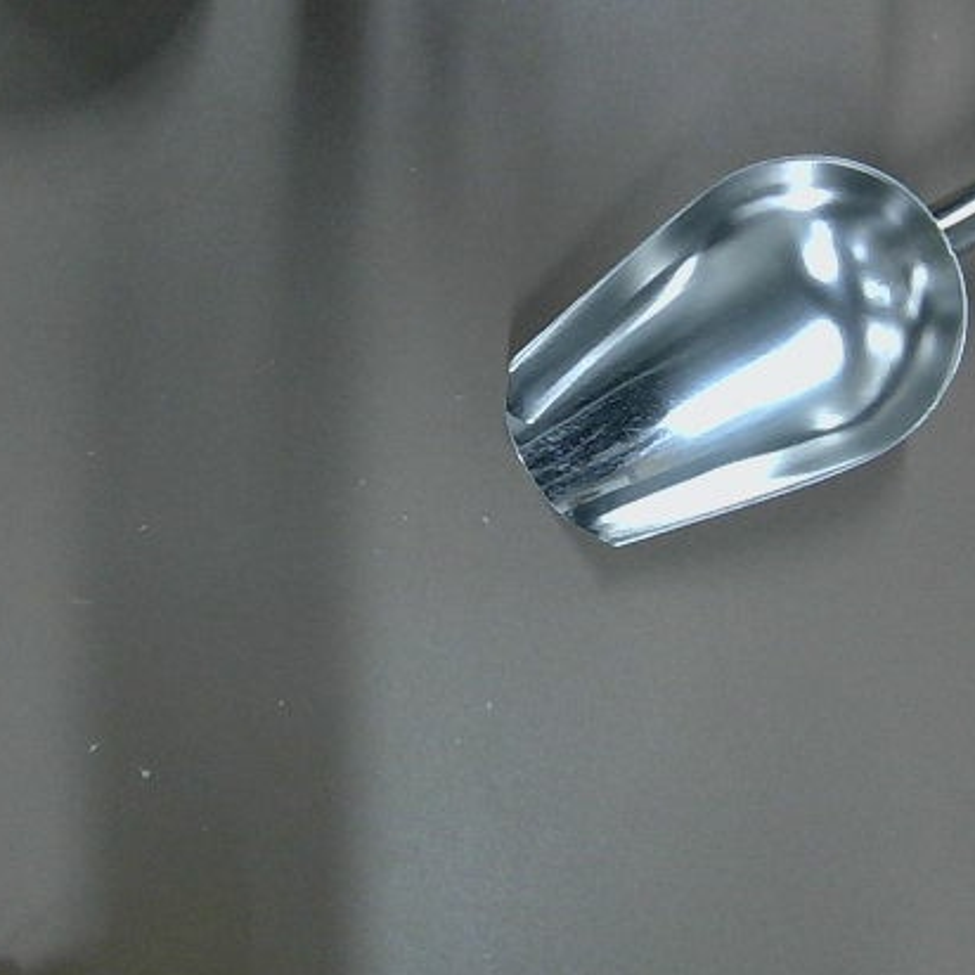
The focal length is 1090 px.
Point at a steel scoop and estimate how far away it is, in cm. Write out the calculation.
Location: (741, 346)
Edge pixels: (792, 159), (954, 374)
Size in pixels = √((954 - 792)² + (374 - 159)²) = 269 px
True size ≈ 8.4 cm
Depth = focal length · true size / size in pixels = 1090 · 8.4 / 269 = 34.0 cm
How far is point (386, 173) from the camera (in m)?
0.371
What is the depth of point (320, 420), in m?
0.372
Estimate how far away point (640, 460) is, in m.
0.358
